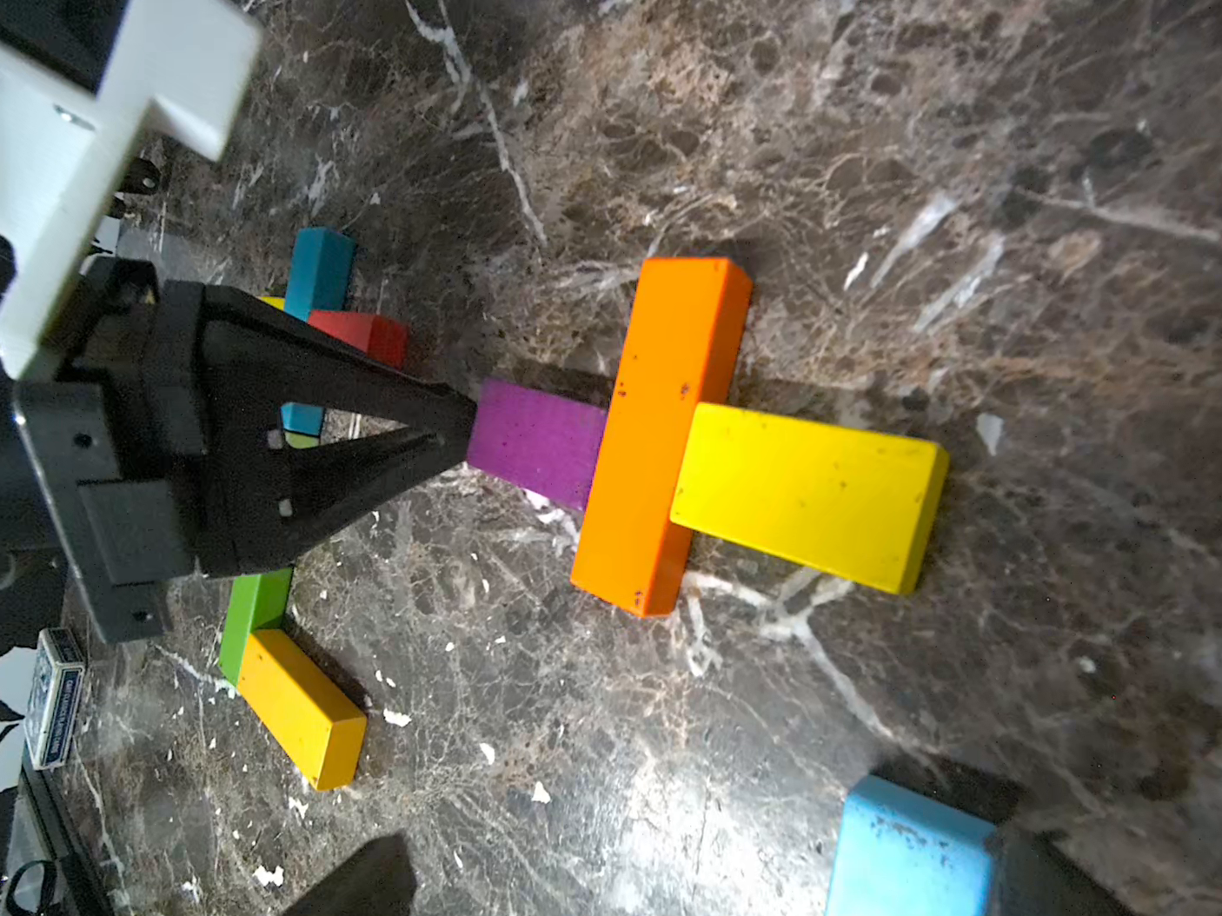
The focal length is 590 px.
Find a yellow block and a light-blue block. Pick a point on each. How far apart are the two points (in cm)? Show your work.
Yellow block: at (806, 493), depth ~ 13.1 cm
Light-blue block: at (906, 907), depth ~ 11.4 cm
Difference in the image plane ~ 7.8 cm
Depth difference = 13.1 - 11.4 = 1.7 cm
Straight-line distance = sqrt(difference in the image plane**2 + depth difference**2) = sqrt(7.8**2 + 1.7**2) = 8.0 cm
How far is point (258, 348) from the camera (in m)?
0.156
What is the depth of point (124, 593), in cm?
14.3
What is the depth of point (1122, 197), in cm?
11.5
